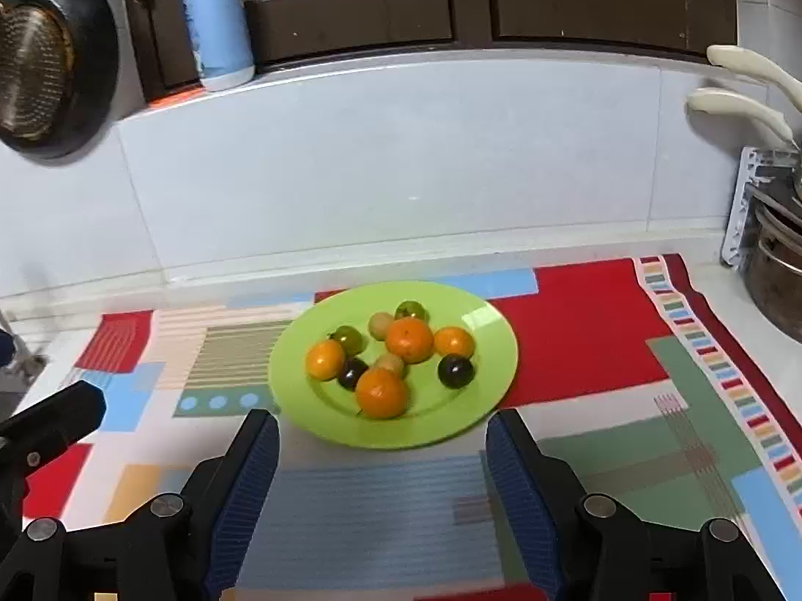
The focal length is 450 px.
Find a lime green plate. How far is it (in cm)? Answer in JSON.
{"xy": [486, 378], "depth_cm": 35.7}
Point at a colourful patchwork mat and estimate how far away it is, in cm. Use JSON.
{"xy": [595, 364], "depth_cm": 37.0}
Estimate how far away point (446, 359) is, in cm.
36.1
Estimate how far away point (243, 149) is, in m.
0.425
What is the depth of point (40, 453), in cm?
10.3
